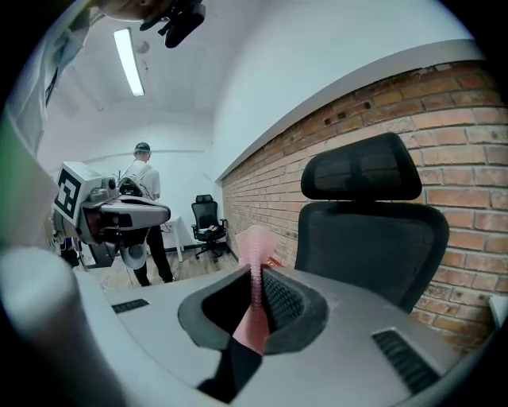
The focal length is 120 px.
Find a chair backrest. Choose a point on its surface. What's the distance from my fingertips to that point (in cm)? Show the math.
Where the fingertips would meet: pixel (247, 262), depth ≈ 10.7 cm
Chair backrest: pixel (205, 207), depth ≈ 240.7 cm
Ahead = object depth − fingertip depth = 240.7 − 10.7 = 230.0 cm
Right of the fingertips ≈ -104.2 cm
Down from the fingertips ≈ -2.0 cm
Distance = √(ahead² + right² + down²) = √(230.0² + (-104.2)² + (-2.0)²) = 252.5 cm
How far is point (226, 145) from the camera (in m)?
1.476
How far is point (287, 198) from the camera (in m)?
0.774
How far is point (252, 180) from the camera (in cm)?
120.6
